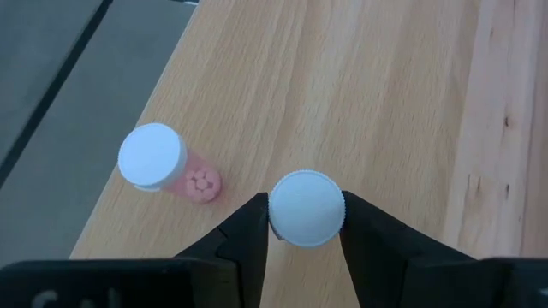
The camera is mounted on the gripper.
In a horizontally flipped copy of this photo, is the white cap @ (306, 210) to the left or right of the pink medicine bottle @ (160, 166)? left
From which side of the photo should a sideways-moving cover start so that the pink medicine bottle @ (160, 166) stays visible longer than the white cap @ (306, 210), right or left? right
